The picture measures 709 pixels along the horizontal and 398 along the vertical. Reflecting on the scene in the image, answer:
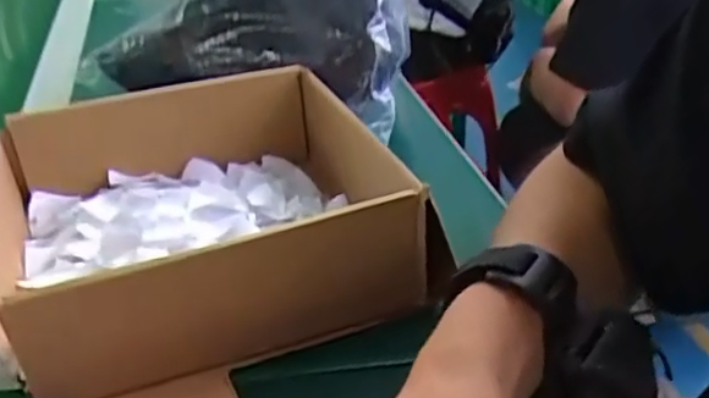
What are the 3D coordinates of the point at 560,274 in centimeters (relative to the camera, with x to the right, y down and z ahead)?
(8.9, 3.2, 32.0)

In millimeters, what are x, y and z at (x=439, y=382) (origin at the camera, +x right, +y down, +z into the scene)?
(28, 61, 245)

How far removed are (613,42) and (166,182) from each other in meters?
0.92

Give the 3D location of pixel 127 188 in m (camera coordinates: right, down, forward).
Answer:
(-0.143, -0.006, 0.479)

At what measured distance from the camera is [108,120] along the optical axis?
509mm

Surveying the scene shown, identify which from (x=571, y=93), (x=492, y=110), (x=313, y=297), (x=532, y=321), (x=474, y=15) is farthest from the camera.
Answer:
(x=492, y=110)

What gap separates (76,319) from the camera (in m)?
0.32

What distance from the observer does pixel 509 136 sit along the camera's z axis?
1298 mm

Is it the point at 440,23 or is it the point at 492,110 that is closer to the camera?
the point at 440,23

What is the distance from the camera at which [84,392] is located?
1.144 ft

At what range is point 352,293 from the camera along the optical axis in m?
0.38

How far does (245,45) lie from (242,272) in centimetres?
26.1

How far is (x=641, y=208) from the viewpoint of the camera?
0.30 m

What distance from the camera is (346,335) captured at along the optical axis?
39.0cm

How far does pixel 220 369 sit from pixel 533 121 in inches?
39.80

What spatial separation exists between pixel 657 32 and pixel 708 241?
1043 millimetres

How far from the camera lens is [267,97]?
1.747 ft

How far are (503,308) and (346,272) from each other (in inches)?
4.02

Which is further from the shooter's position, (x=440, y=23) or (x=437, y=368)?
(x=440, y=23)

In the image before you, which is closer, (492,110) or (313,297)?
(313,297)

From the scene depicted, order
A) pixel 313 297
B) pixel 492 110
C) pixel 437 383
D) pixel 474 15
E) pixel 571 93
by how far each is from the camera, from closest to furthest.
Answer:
pixel 437 383 < pixel 313 297 < pixel 571 93 < pixel 474 15 < pixel 492 110

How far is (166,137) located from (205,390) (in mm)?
231

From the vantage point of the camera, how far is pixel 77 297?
31.8 cm
